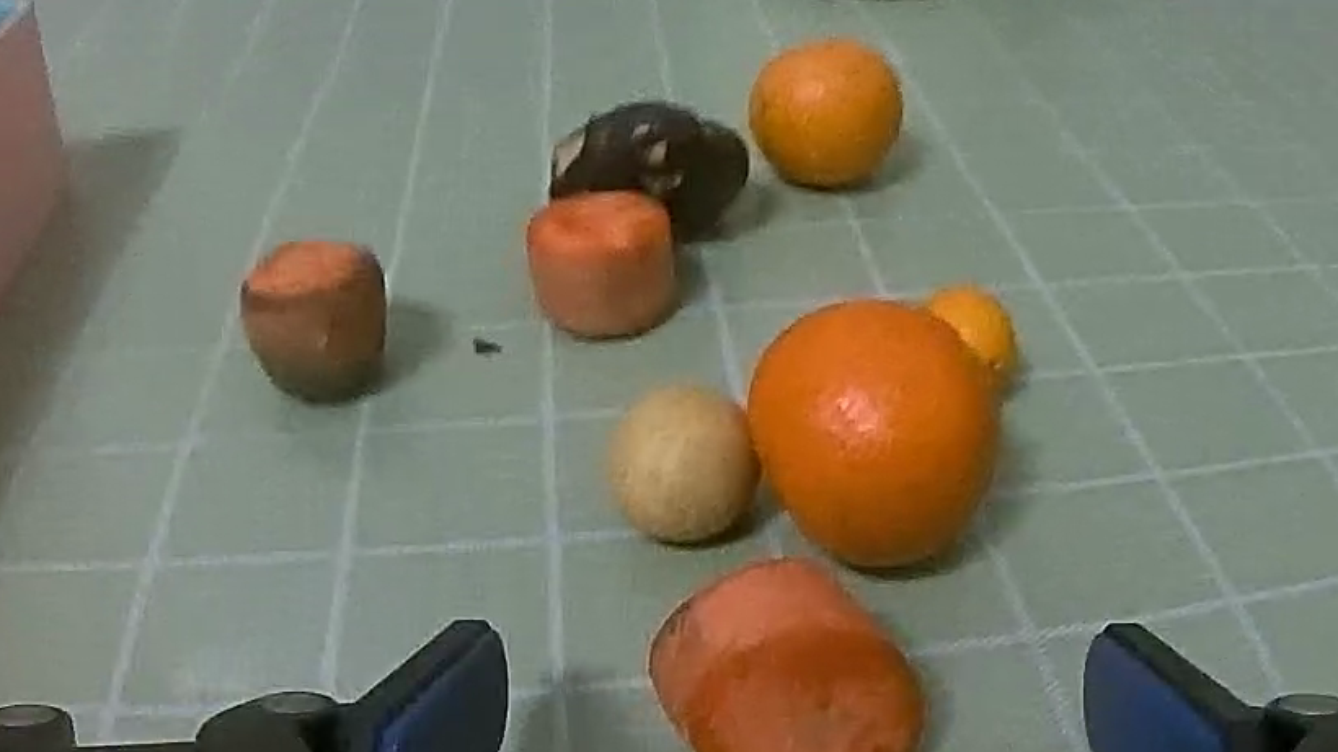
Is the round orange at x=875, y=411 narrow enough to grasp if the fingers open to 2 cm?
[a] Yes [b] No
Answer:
b
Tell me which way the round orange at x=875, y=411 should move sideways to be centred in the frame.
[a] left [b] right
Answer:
a
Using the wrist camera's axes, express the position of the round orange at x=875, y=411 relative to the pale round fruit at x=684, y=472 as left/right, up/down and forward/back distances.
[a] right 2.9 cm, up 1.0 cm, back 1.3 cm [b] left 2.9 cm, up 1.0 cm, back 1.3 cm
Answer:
a
